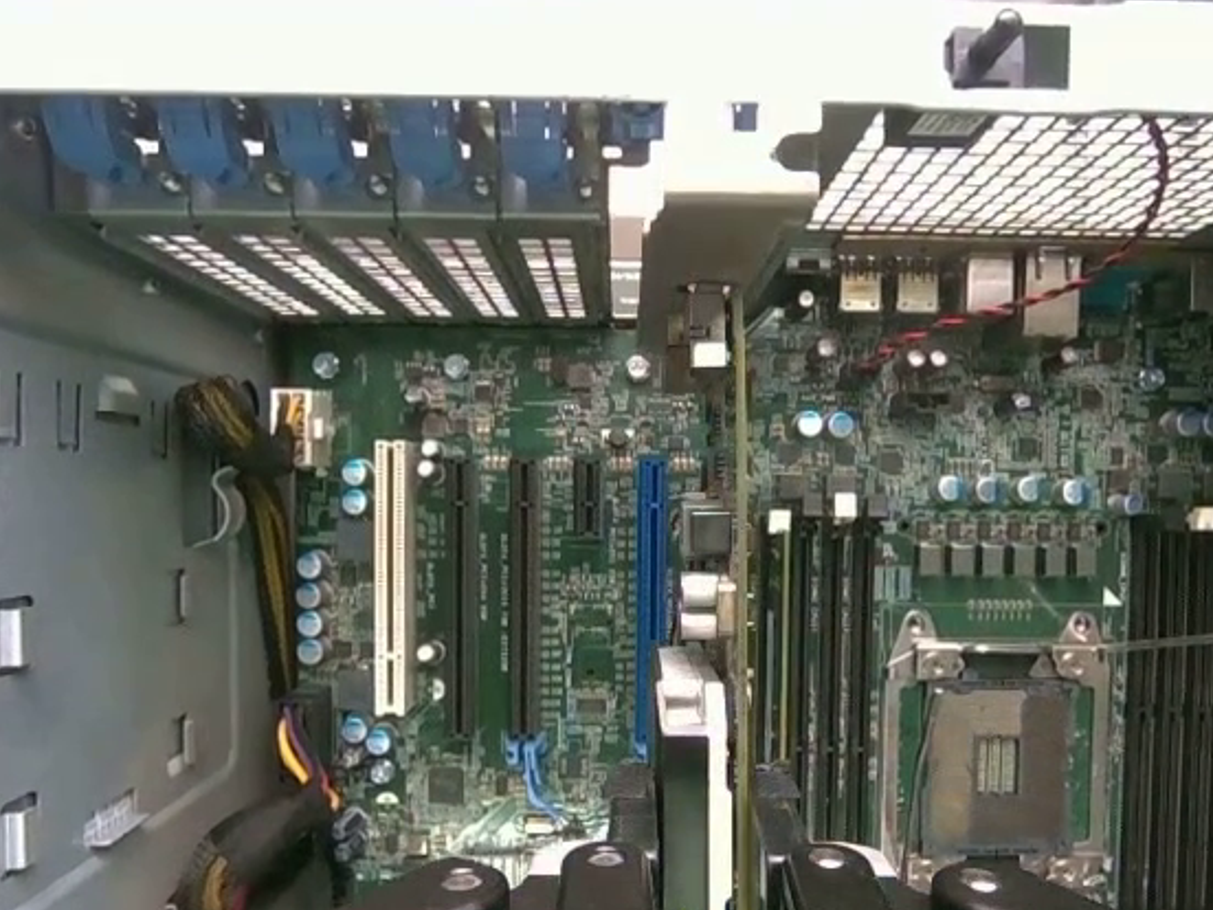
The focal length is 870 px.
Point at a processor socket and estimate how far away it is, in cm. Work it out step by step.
Location: (1000, 759)
Edges: (928, 769), (1066, 769)
Apparent span = 1066 - 928 = 138 px
Actual span ≈ 4.7 cm
Depth = focal length * actual span / apparent span = 870 * 4.7 / 138 = 29.6 cm
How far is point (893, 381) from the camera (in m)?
0.280
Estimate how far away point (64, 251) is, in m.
0.172
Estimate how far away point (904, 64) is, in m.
0.131
